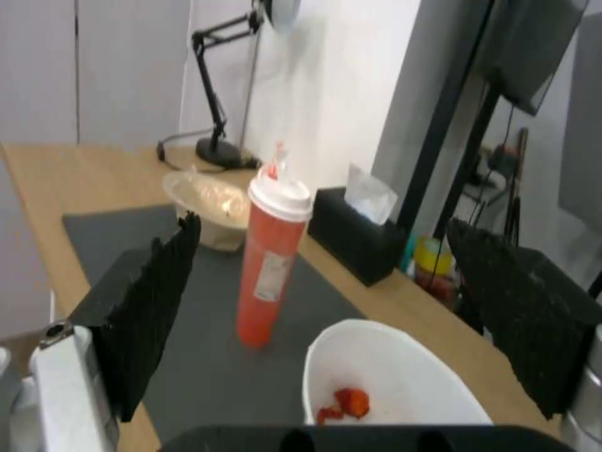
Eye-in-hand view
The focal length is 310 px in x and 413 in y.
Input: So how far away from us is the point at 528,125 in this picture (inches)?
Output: 94.4 in.
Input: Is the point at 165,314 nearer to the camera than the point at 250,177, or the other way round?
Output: The point at 165,314.
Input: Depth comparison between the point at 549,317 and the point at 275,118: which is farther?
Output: The point at 275,118.
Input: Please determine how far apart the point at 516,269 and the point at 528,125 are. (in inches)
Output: 116.2 in.
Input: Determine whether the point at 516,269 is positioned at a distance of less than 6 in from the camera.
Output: Yes.
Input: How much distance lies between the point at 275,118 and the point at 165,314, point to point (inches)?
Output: 39.9 in.
